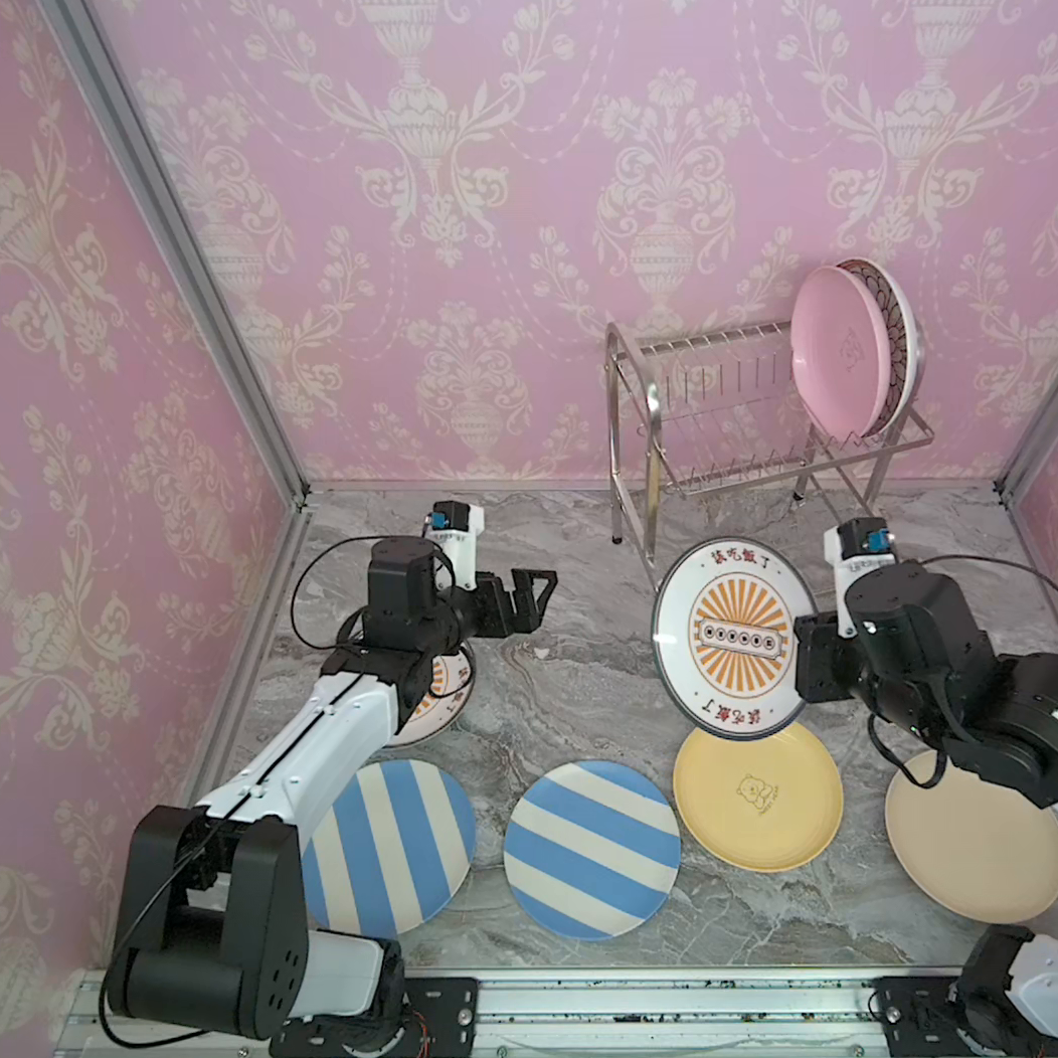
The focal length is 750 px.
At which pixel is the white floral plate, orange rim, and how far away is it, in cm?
(903, 326), 76.8 cm
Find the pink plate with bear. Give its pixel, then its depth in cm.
(826, 328), 90.5 cm
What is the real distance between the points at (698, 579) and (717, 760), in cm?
27.2
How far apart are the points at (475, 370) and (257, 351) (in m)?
0.312
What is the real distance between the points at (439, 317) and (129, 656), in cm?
57.6
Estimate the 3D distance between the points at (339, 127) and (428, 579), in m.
0.549
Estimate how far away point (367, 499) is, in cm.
122.6
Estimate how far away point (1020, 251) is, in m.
0.958
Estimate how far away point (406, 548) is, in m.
0.694
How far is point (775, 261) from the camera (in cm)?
96.8
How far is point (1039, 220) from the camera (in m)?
0.923
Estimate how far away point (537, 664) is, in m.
1.022
